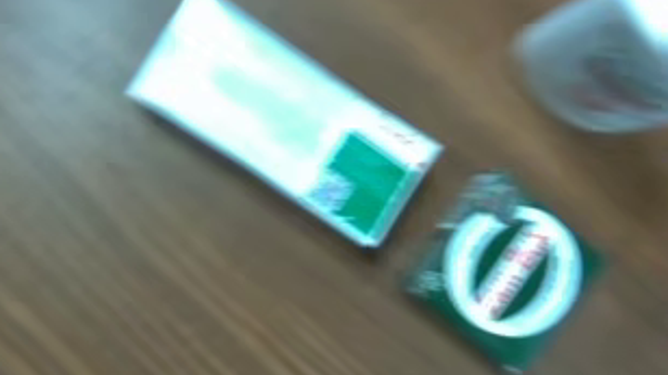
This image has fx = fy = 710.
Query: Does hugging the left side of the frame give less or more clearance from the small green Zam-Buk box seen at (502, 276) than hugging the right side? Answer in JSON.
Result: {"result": "more"}
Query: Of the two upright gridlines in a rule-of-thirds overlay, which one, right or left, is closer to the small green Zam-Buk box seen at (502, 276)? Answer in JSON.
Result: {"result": "right"}
